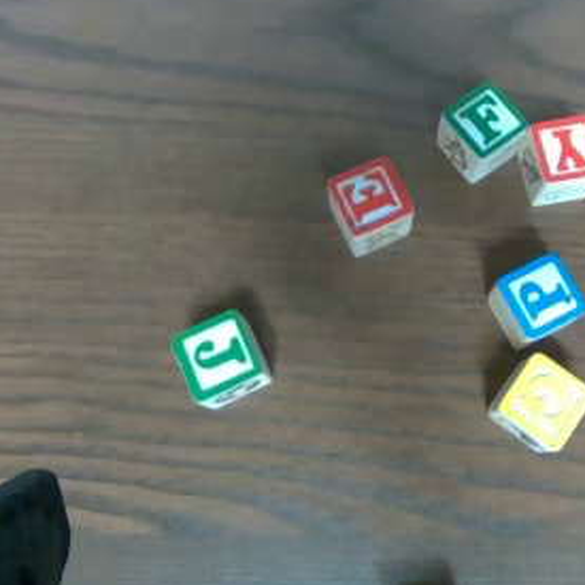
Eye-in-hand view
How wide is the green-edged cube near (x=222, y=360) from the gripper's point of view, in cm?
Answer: 3.1 cm
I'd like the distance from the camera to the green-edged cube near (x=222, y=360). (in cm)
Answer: 28.3 cm
